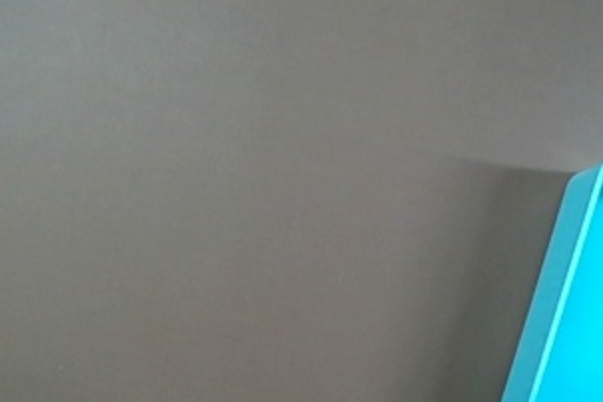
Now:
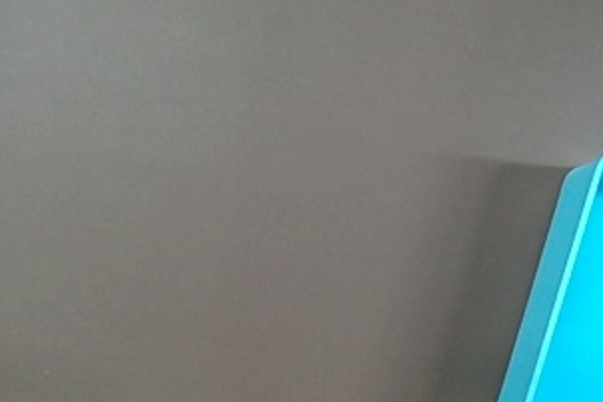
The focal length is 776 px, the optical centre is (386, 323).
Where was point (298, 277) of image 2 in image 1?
[308, 276]
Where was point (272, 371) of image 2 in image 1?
[282, 368]
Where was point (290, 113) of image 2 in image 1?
[302, 117]
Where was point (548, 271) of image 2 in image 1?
[551, 271]
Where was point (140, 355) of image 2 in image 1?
[154, 351]
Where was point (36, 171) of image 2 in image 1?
[55, 171]
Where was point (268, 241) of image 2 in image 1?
[280, 241]
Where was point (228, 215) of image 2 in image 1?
[241, 215]
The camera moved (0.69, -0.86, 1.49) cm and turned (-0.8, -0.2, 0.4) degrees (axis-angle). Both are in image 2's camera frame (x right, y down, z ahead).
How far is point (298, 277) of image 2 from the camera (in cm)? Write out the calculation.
Match in image 1: (308, 276)
Lens distortion: small
Corrected for the turn = (308, 276) rotated by (0.8, 0.2, -0.4) degrees = (310, 266)
Shift in x = 310 - 298 = 12 px
Pixels from centre = 310 - 386 = -76 px
Depth = (focal length * move right - pixels from centre * move ahead) / shift = (776 * 0.69 - (-76) * 1.49) / 12 = (535.44 - (-113.24)) / 12 = 648.68 / 12 = 54.1 cm
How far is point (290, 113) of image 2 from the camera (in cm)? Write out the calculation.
Match in image 1: (302, 117)
Lens distortion: small
Corrected for the turn = (302, 117) rotated by (0.8, 0.2, -0.4) degrees = (303, 106)
Shift in x = 303 - 290 = 13 px
Pixels from centre = 303 - 386 = -83 px
Depth = (focal length * move right - pixels from centre * move ahead) / shift = (776 * 0.69 - (-83) * 1.49) / 13 = (535.44 - (-123.67)) / 13 = 659.11 / 13 = 50.7 cm
